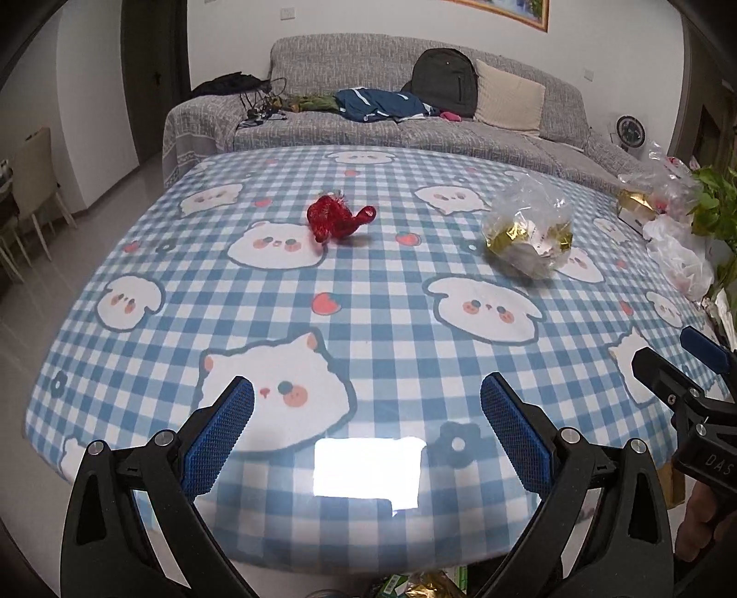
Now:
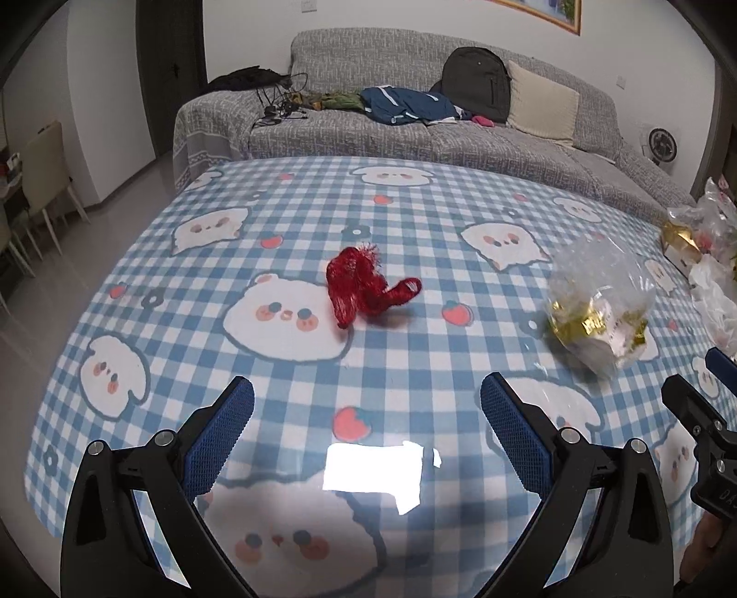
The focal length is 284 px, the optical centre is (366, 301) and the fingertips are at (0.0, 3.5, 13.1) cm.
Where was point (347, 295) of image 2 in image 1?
[323, 225]
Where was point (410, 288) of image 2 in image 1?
[368, 214]
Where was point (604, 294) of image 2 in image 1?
[525, 213]
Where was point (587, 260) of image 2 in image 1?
[512, 194]
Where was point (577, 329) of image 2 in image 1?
[504, 240]
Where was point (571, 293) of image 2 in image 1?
[499, 217]
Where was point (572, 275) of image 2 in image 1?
[500, 207]
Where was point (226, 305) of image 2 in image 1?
[229, 242]
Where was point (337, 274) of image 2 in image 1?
[315, 213]
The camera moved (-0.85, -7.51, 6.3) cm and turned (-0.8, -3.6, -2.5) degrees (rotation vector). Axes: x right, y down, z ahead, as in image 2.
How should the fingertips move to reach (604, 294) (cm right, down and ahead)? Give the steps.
In image 1: (525, 213)
Lens distortion: too large to triangulate
Estimated depth: about 15.6 cm
Right of the camera: about 17.7 cm
Down from the camera: about -0.6 cm
Offset = (right, down, depth) - fingertips = (17.7, -0.6, 15.6) - (0.0, 3.5, 13.1) = (17.7, -4.1, 2.5) cm
Between the fingers? no
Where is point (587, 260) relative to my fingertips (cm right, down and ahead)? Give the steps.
In image 1: (512, 194)
Lens distortion: too large to triangulate
Estimated depth: about 17.5 cm
Right of the camera: about 17.8 cm
Down from the camera: about -3.3 cm
Offset = (right, down, depth) - fingertips = (17.8, -3.3, 17.5) - (0.0, 3.5, 13.1) = (17.8, -6.8, 4.4) cm
Between the fingers? no
